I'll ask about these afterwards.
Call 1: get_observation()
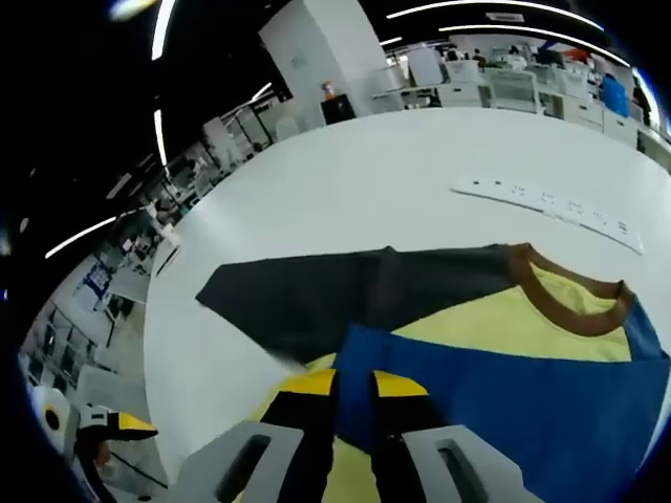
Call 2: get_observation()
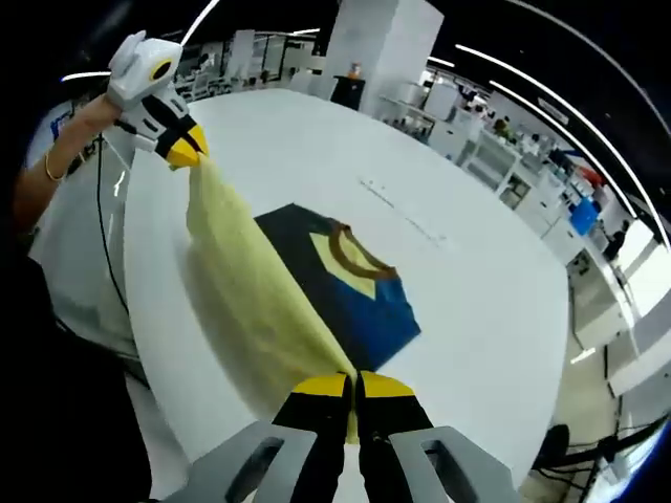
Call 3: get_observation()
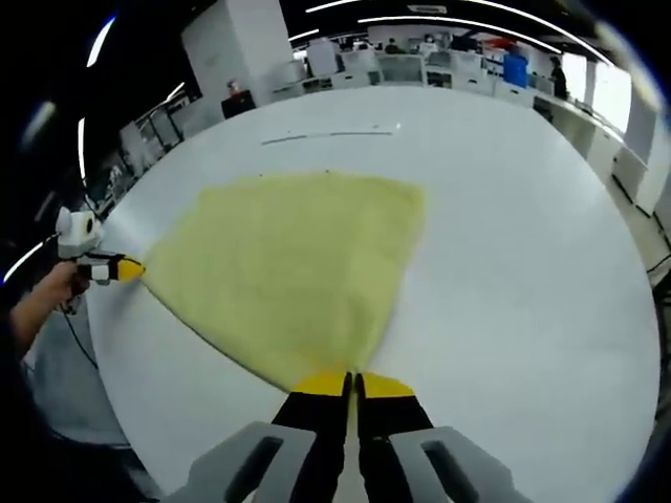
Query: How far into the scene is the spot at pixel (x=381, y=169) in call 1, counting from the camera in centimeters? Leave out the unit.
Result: 38.1
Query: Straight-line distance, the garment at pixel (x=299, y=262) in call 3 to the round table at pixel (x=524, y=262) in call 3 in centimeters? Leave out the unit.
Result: 19.2
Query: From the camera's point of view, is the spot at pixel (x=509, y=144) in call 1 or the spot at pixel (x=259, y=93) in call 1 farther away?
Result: spot at pixel (x=259, y=93) in call 1
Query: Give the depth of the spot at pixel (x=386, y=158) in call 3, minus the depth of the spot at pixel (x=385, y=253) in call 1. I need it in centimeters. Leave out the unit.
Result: 3.4
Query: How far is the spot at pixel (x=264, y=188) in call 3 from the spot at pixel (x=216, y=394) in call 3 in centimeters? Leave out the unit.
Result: 24.7
